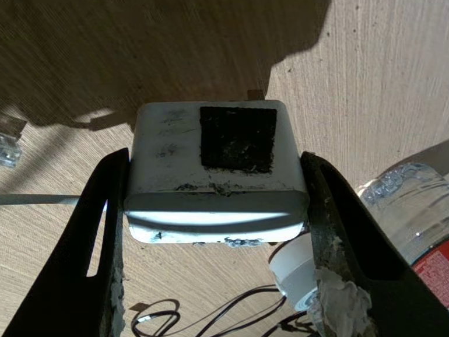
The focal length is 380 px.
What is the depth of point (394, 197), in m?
0.270
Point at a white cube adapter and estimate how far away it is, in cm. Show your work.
Pixel: (217, 188)
Edge pixels: (129, 175), (301, 171)
Span in the image = √((301 − 129)² + (175 − 171)²) = 172 px
Real span ≈ 5.4 cm
Depth = focal length × real span / span in the image = 380 × 5.4 / 172 = 11.9 cm
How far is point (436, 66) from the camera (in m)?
0.202
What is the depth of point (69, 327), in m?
0.074
